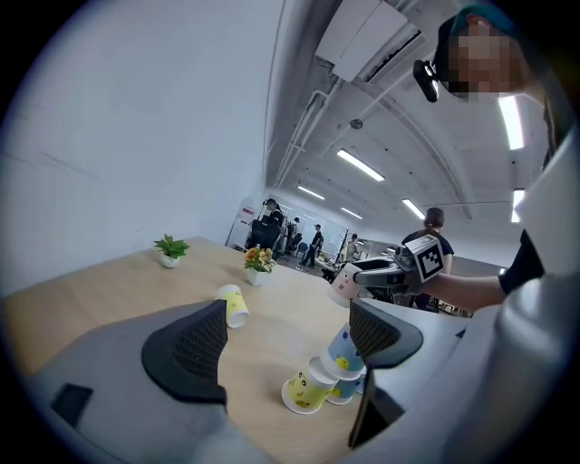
Quick one: depth of the surface at <379, 120> in m?
2.02 m
The surface at <287, 294> and the surface at <244, 194>: distance in m?
2.05 m
How far is the surface at <375, 159> from where the picture was taken in m?
3.17 m
Which sits closer to the camera, the surface at <400, 216> or the surface at <167, 284>, in this frame?
The surface at <167, 284>
